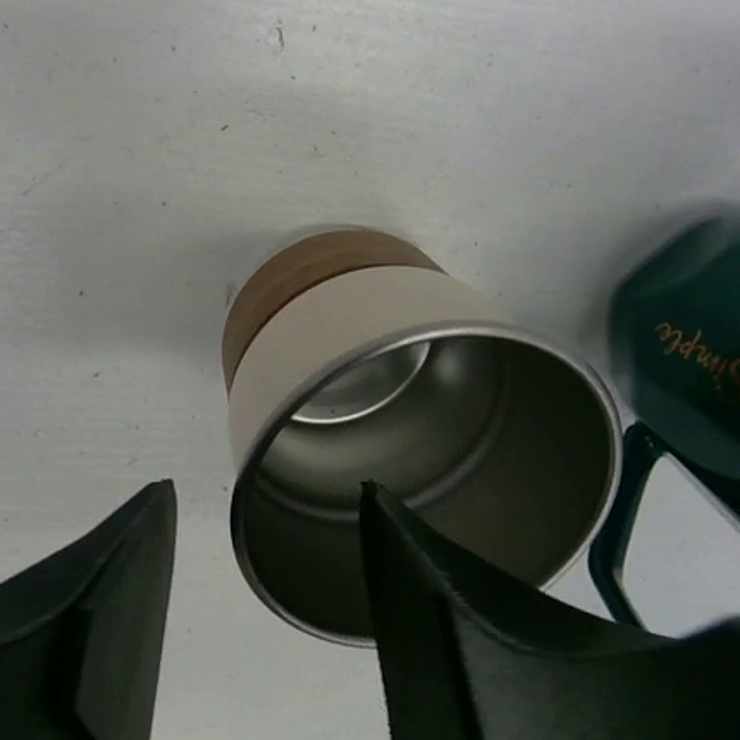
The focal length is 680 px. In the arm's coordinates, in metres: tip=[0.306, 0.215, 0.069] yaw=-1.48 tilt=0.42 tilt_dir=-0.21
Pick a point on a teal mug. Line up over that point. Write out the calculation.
Teal mug: pixel (709, 317)
Spot straight below the gripper: (263, 477)
Error right in the picture ≈ 0.111 m
Error up in the picture ≈ 0.026 m
Picture right, in the arm's axes = (cos(yaw), sin(yaw)) = (cos(-1.48), sin(-1.48)) = (0.091, -0.996)
Picture up, in the arm's axes = (-sin(yaw), cos(yaw)) = (0.996, 0.091)
Move = error right × picture right + error up × picture up = 0.111 × (0.091, -0.996) + 0.026 × (0.996, 0.091) = (0.036, -0.108) m
Goal = tip + move = (0.306, 0.215) + (0.036, -0.108) = (0.342, 0.107) m
Length of the move = √(0.036² + (-0.108)²) = 0.114 m
Lined up before the move (within 0.02 m)? 0.114 ≥ 0.02, so no
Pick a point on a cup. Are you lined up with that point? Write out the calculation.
Cup: pixel (487, 463)
Spot straight below the gripper: (263, 477)
Error right in the picture ≈ 0.057 m
Error up in the picture ≈ -0.008 m (as if seen from straight overhead; perspective puts the point's pixel above the landing spot)
Picture right, in the arm's axes = (cos(yaw), sin(yaw)) = (cos(-1.48), sin(-1.48)) = (0.091, -0.996)
Picture up, in the arm's axes = (-sin(yaw), cos(yaw)) = (0.996, 0.091)
Move = error right × picture right + error up × picture up = 0.057 × (0.091, -0.996) + (-0.008) × (0.996, 0.091) = (-0.003, -0.058) m
Goal = tip + move = (0.306, 0.215) + (-0.003, -0.058) = (0.303, 0.157) m
Length of the move = √((-0.003)² + (-0.058)²) = 0.058 m
Lined up (within 0.02 m)? 0.058 ≥ 0.02, so no
